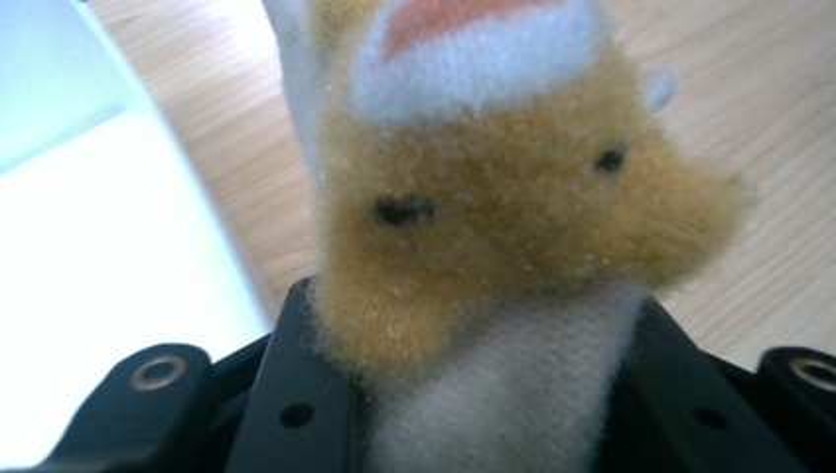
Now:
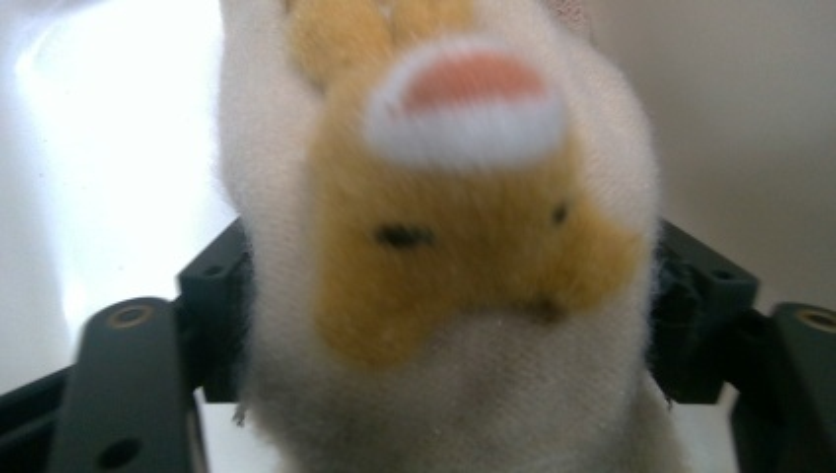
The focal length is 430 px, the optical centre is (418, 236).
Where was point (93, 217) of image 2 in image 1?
out of view
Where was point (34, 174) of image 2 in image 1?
out of view
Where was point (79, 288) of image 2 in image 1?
out of view
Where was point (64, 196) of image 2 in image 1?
out of view
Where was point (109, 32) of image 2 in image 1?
out of view
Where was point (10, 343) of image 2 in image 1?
out of view
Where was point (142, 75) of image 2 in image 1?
out of view
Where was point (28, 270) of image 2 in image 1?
out of view
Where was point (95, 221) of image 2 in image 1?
out of view
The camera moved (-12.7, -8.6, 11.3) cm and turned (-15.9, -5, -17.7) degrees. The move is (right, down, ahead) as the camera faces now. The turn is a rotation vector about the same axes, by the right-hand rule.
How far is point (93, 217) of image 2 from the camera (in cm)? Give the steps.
Match in image 1: out of view, so can't triangulate
Estimated depth ~ 13.4 cm
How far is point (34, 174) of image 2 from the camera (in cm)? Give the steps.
Match in image 1: out of view, so can't triangulate
Estimated depth ~ 13.5 cm
